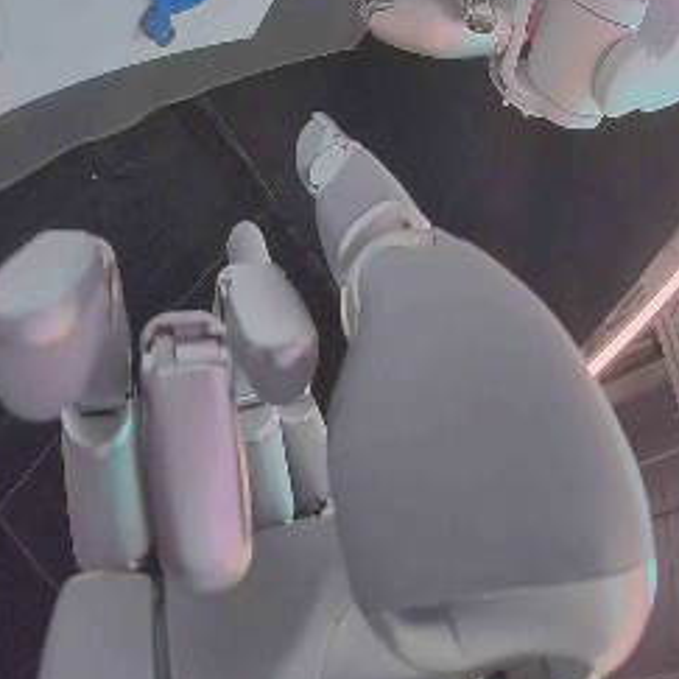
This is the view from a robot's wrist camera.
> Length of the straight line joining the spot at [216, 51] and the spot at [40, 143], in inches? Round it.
8 in
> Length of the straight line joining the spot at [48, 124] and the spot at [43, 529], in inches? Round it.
24 in
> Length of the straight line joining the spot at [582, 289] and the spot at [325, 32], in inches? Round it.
42 in
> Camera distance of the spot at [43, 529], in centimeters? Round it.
54 cm
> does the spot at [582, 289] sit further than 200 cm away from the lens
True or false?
false
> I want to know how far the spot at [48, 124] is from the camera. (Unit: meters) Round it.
0.21 m
